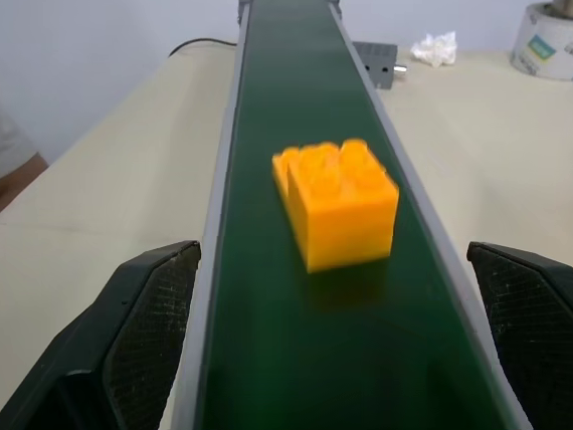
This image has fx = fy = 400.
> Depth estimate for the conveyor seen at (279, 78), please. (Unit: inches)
10.5
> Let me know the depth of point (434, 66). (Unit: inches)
18.4
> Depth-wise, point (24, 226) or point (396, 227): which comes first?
point (396, 227)
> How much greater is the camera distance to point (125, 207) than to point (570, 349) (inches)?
9.1
